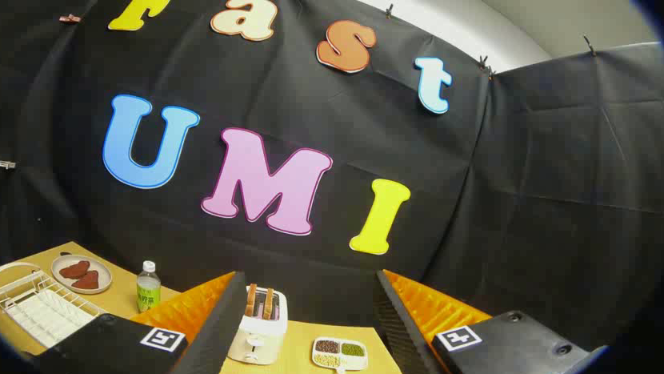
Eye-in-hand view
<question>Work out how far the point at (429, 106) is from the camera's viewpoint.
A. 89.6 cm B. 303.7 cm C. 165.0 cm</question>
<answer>A</answer>
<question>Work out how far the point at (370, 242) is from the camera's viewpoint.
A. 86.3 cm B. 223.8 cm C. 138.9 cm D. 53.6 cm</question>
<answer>A</answer>
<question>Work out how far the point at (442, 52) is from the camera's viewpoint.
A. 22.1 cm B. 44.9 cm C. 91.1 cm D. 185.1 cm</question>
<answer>C</answer>
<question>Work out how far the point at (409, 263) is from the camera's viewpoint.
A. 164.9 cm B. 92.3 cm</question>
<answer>B</answer>
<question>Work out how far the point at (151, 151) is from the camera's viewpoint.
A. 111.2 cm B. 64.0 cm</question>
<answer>B</answer>
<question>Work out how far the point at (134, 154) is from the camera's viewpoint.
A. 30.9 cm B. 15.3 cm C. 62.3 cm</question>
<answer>C</answer>
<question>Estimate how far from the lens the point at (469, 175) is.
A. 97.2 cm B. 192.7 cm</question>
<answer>A</answer>
